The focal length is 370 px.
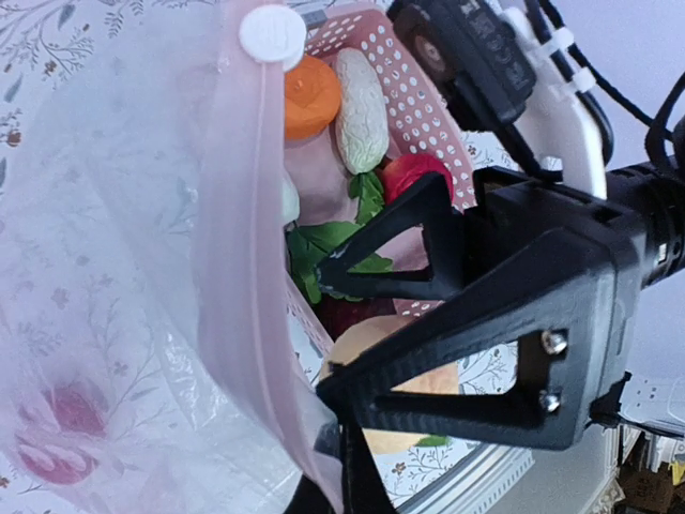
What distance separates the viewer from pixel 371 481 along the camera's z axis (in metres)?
0.07

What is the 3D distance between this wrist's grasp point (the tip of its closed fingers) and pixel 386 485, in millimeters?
359

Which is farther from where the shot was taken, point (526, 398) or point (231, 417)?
point (231, 417)

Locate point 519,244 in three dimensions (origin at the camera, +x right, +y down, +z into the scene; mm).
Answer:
(62, -3, 114)

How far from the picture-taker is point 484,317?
3.05 inches

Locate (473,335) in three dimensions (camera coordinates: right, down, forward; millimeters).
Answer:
(31, 19, 79)

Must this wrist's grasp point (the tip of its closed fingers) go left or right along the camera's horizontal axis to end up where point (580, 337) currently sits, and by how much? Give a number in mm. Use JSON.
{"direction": "right", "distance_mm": 57}

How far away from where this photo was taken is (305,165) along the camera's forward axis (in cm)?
33.6

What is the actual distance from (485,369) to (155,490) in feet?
1.34

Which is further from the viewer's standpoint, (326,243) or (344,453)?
(326,243)

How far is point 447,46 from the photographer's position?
0.10m

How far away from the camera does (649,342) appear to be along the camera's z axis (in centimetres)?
55.0

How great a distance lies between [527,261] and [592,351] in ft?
0.09

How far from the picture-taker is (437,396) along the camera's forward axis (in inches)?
3.86

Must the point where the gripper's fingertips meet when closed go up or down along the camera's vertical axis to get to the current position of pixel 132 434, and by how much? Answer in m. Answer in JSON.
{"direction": "down", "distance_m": 0.110}

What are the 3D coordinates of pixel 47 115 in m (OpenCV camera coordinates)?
(-0.259, -0.122, 0.237)

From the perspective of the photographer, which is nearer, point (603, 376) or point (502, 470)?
point (603, 376)

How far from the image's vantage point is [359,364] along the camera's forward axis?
91 mm

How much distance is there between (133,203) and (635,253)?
12.67 inches

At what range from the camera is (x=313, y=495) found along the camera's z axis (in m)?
0.06

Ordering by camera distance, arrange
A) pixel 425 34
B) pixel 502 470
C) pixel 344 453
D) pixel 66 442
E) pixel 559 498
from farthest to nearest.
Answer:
pixel 559 498 > pixel 502 470 > pixel 66 442 > pixel 425 34 > pixel 344 453

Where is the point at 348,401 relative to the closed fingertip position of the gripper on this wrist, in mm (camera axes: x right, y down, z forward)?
(2, -12, -2)

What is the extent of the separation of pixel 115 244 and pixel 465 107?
0.28m

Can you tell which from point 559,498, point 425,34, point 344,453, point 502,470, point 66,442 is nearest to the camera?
point 344,453

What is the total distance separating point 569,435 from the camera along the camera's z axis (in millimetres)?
83

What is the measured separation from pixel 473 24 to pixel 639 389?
21.59 inches

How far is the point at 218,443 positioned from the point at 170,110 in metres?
0.31
